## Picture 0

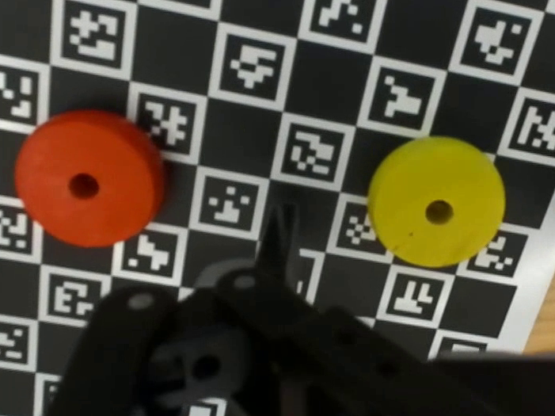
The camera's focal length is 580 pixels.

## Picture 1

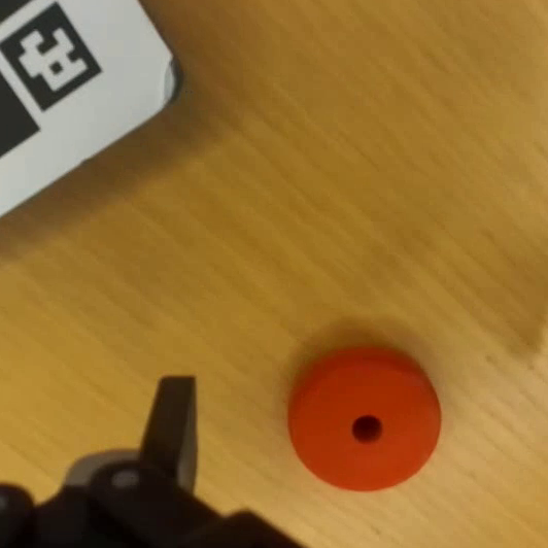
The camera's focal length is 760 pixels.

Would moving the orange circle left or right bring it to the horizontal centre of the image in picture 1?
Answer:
Left
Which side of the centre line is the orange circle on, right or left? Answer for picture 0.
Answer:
Left
